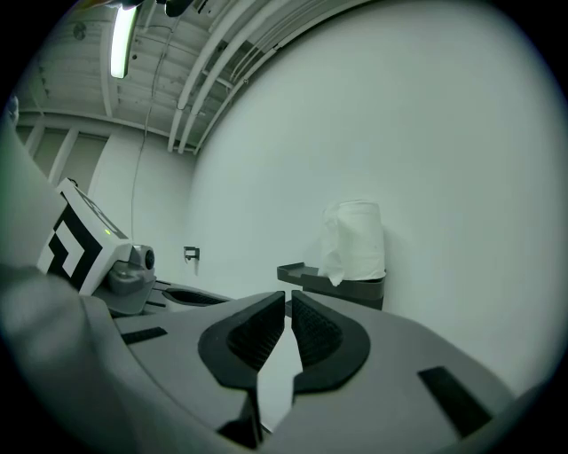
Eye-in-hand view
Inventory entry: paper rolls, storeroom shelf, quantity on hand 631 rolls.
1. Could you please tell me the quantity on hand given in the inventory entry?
The inventory entry gives a quantity on hand of 631 rolls.
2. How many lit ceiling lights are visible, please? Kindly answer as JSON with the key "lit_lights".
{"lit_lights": 1}
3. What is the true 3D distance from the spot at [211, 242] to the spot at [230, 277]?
around 312 millimetres
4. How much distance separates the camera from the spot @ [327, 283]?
around 158 millimetres
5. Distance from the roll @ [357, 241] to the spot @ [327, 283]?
around 64 millimetres
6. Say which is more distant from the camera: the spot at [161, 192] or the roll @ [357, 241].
the spot at [161, 192]
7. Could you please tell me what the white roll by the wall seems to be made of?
Paper, by the look of it.
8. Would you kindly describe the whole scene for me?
A gripper with dark jaws points towards a tall, pale wall, where a white roll rests on a dark shelf-like support. To the left is a white object with a bold black pattern, next to a grey device. Pipes and a lit light can be seen up at the ceiling.
